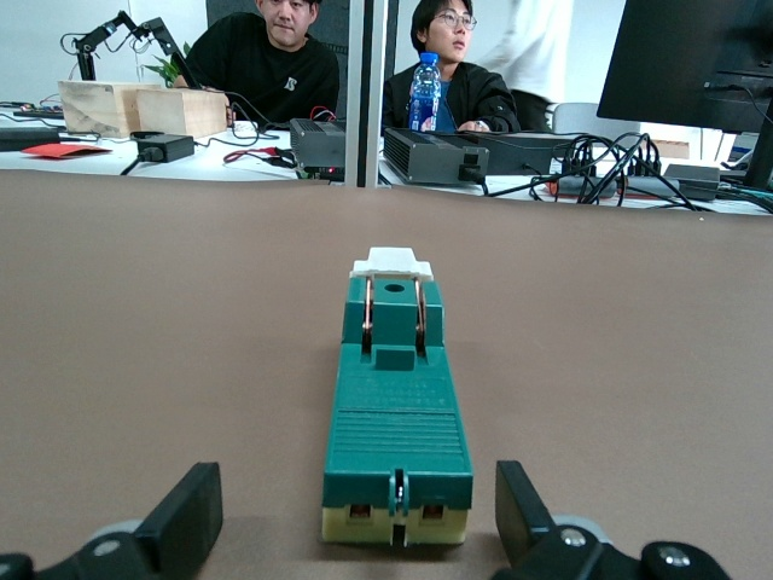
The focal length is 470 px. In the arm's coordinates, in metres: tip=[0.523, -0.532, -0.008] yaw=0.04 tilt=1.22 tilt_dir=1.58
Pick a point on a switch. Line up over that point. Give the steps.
Switch: at (396, 400)
Where the gripper would land: (360, 472)
Gap right in the picture ≈ 0.011 m
Gap up in the picture ≈ 0.004 m
Picture right, in the arm's axes = (cos(yaw), sin(yaw)) = (cos(0.04), sin(0.04)) = (0.999, 0.040)
Picture up, in the arm's axes = (-sin(yaw), cos(yaw)) = (-0.040, 0.999)
Move = gap right × picture right + gap up × picture up = 0.011 × (0.999, 0.040) + 0.004 × (-0.040, 0.999) = (0.011, 0.004) m
Target = tip + move = (0.523, -0.532) + (0.011, 0.004) = (0.534, -0.528) m
Length of the move = √(0.011² + 0.004²) = 0.012 m
Lined up before the move (within 0.02 m)? 0.012 < 0.02, so yes
